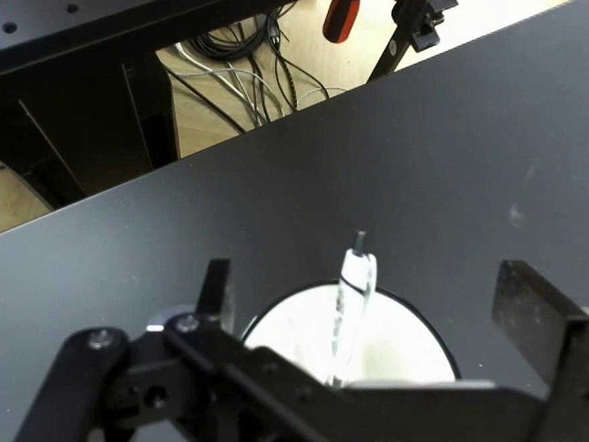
What's the camera's distance to the surface at (512,395)? In cm, please. Number only.
9.6
Say the depth of the surface at (188,186). In cm, please. Number only.
29.0
camera to the surface at (551,199) longer than camera to the surface at (182,65)?
no
Say how much deeper the surface at (344,200) sits than the surface at (210,397). In cm, please. Number only.
20.8
The surface at (224,74) is how far from the camera? In cm, please. Number only.
116.4
